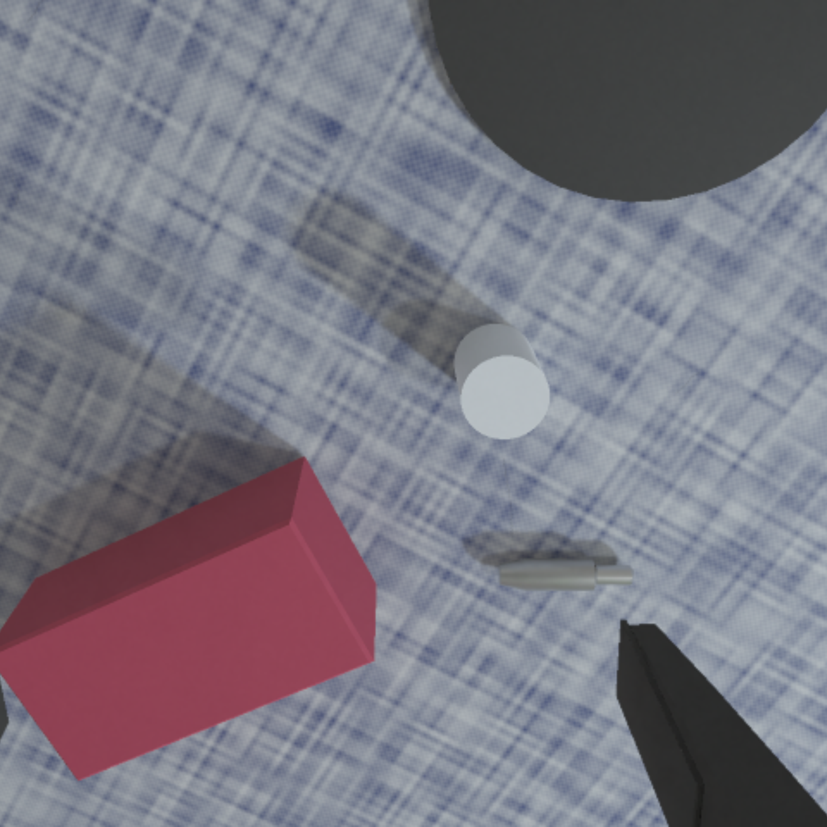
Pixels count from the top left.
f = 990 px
Relative to the end effector, the block near column 190, row 622 falls on the left.
The vertical component of the cap near column 500, row 381's offset from the gripper axis, in the wrist image, is 1.4 centimetres up.
The point at column 712, row 512 sits 16.0 centimetres from the gripper's fingertips.
In camera coordinates, the cap near column 500, row 381 has a depth of 22.8 centimetres.
The approach-axis offset between the TCP and the block near column 190, row 622 is 8.2 centimetres.
